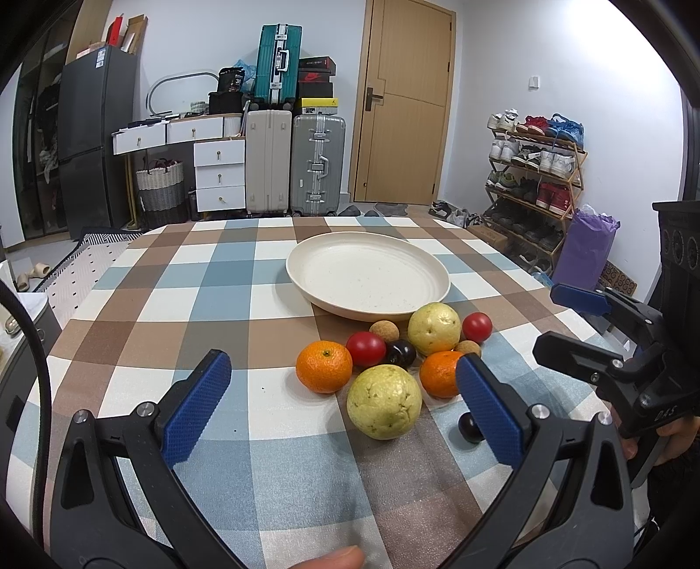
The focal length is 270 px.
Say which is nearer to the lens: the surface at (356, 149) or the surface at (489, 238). The surface at (489, 238).
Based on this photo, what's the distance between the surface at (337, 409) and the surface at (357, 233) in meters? 0.28 m.
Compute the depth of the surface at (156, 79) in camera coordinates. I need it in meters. 1.30 m.
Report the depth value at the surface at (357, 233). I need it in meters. 0.40 m.
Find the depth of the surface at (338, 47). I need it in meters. 1.62 m.
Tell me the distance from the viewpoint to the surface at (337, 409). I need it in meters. 0.18 m.
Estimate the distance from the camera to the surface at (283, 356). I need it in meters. 0.22 m.
